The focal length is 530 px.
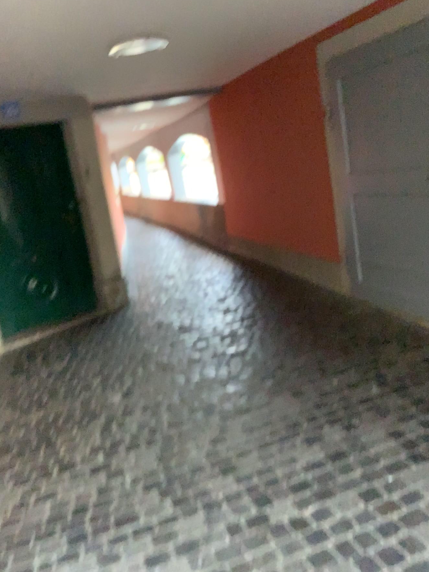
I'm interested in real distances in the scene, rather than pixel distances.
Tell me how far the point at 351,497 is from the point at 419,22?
2.57m

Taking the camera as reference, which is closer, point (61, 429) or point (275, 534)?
point (275, 534)

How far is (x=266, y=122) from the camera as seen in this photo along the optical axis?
16.2 ft

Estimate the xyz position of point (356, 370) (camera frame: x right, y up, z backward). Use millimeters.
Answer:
(845, -506, -3154)

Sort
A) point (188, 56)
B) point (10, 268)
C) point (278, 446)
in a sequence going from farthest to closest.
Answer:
1. point (10, 268)
2. point (188, 56)
3. point (278, 446)

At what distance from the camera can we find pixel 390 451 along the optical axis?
7.68 ft

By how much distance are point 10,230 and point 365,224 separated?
3.11 meters

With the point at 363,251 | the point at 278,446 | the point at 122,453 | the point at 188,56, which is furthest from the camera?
the point at 363,251

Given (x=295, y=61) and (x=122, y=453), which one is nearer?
(x=122, y=453)

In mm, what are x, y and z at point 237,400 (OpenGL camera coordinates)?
(129, -652, -3025)

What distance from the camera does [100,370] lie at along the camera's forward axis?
3810 mm

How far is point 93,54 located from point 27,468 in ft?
7.76

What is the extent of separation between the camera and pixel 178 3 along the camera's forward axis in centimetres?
264

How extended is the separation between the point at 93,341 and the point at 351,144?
8.56 ft

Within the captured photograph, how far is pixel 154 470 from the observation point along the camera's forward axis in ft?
8.15

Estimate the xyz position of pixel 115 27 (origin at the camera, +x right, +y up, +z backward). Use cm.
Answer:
(-52, 136, -273)

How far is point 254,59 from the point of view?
4438 millimetres

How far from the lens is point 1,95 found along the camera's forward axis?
3708 millimetres

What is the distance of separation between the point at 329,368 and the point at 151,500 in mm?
1433

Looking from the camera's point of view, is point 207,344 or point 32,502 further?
point 207,344

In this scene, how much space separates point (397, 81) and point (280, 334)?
1887mm

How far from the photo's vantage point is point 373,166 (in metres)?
3.65

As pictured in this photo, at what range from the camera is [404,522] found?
1.94 metres
